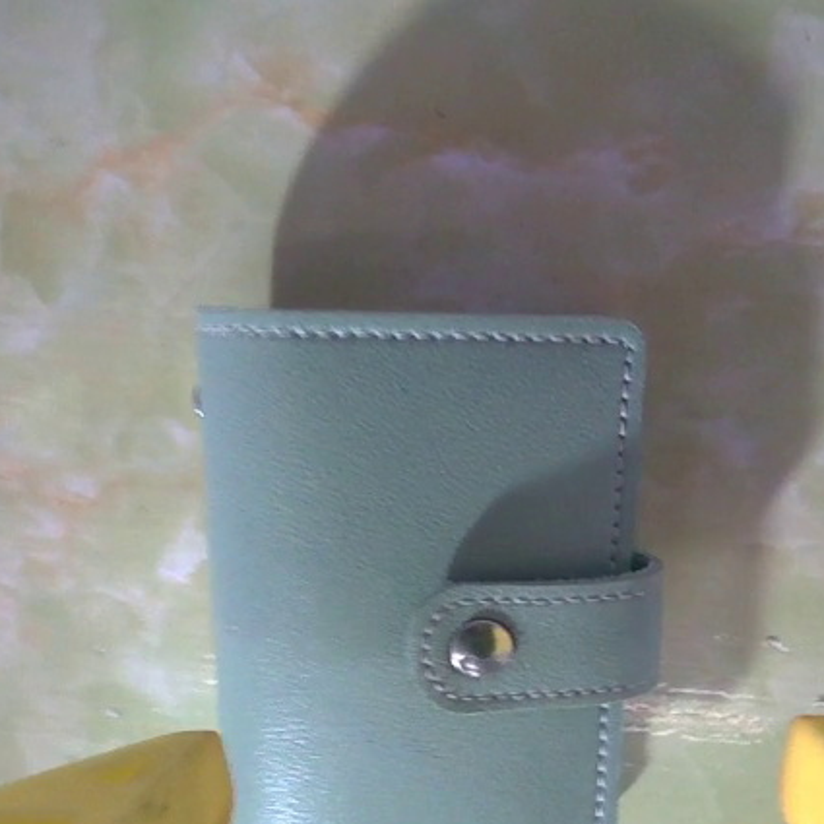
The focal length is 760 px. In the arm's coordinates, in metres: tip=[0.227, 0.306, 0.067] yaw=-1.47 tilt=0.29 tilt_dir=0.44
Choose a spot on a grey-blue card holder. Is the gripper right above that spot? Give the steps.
Grey-blue card holder: at (410, 584)
Where the gripper would land: (522, 666)
Error right in the image ≈ -0.018 m
Error up in the image ≈ 0.014 m
Image right, in the arm's axes = (cos(yaw), sin(yaw)) = (cos(-1.47), sin(-1.47)) = (0.101, -0.995)
Image up, in the arm's axes = (-sin(yaw), cos(yaw)) = (0.995, 0.101)
Move = error right · image right + error up · image up = -0.018 · (0.101, -0.995) + 0.014 · (0.995, 0.101) = (0.012, 0.019) m
New position = tip + move = (0.227, 0.306) + (0.012, 0.019) = (0.239, 0.325) m
Length of the move = √(0.012² + 0.019²) = 0.022 m
Lined up (within 0.02 m)? 0.022 ≥ 0.02, so no
